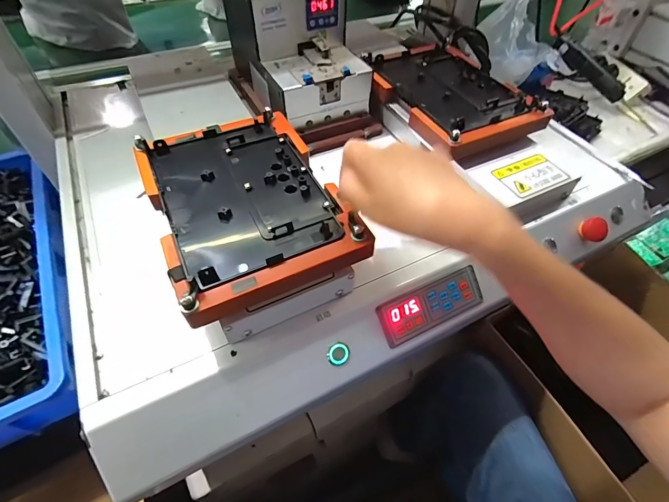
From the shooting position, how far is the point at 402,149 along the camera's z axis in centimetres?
27.1

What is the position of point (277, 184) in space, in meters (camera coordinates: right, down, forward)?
(-0.054, -0.063, 0.350)

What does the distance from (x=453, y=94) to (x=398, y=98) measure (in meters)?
0.069

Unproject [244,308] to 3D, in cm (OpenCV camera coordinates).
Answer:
(-7.3, 4.7, 29.9)

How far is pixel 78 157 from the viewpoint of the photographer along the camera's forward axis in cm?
46.3

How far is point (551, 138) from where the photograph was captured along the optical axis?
509mm

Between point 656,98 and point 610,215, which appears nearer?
point 610,215

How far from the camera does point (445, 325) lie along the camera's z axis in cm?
36.9

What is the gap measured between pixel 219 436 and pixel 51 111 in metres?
0.509

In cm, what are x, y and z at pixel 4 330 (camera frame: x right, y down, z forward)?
(-37.9, 9.1, 43.4)

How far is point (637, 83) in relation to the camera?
31.27 inches

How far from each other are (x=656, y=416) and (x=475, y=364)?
30.5 cm

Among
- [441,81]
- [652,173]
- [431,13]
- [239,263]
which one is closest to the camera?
[239,263]

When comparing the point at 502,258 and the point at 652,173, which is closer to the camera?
the point at 502,258

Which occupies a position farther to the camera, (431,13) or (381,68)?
(431,13)

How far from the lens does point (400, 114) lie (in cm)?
46.7

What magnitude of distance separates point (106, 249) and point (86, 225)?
4.2cm

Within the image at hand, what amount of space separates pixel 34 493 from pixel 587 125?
44.35 inches

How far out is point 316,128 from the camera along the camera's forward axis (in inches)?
18.94

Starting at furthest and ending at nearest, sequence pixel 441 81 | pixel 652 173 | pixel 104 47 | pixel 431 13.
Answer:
pixel 104 47 → pixel 652 173 → pixel 431 13 → pixel 441 81

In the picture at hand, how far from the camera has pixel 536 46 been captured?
685mm

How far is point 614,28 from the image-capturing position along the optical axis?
0.841m

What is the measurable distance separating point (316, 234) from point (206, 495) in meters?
0.480
